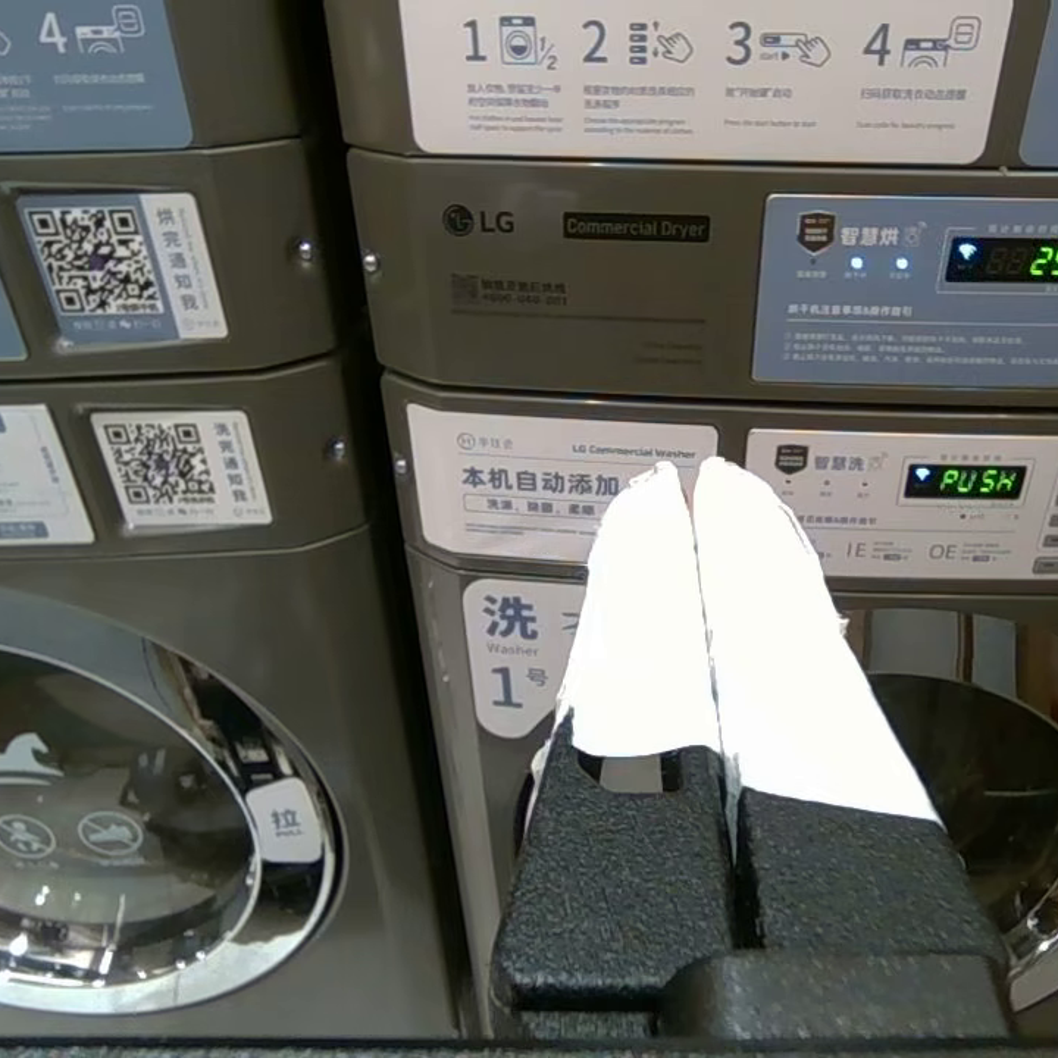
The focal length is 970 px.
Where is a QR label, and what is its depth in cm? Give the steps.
Pixel: (178, 453)
Endpoints: (109, 471), (259, 466)
Size in the image = sqrt((259 - 109)**2 + (471 - 466)**2) = 150 px
Actual size ~ 9.7 cm
Depth = focal length * actual size / size in the image = 970 * 9.7 / 150 = 62.7 cm
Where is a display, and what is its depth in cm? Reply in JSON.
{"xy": [982, 259], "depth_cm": 50.1}
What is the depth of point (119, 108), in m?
0.501
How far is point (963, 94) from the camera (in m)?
0.457
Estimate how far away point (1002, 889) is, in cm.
84.1
